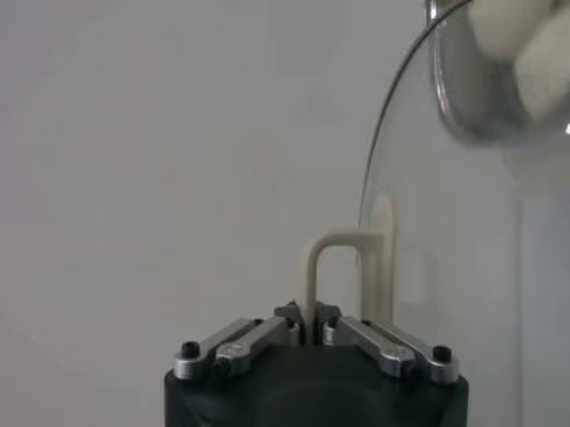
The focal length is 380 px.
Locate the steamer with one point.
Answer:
(457, 100)

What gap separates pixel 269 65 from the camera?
1.937 feet

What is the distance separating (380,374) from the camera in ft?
0.492

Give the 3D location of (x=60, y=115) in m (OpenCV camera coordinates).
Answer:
(-0.351, -0.153, 0.599)

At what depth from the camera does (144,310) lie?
586 millimetres

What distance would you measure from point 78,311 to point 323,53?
0.549 metres

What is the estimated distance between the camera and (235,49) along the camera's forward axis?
59.1 cm

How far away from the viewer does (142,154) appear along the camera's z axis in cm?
59.0

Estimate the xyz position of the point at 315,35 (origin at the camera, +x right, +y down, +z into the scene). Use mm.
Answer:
(47, -275, 589)

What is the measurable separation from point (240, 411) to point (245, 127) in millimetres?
507

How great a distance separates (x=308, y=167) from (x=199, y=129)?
178mm

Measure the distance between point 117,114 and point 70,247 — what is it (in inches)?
8.67

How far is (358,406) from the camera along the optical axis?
128 millimetres

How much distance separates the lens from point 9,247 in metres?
0.601

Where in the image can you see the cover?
[440, 245]

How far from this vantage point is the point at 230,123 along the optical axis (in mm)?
591
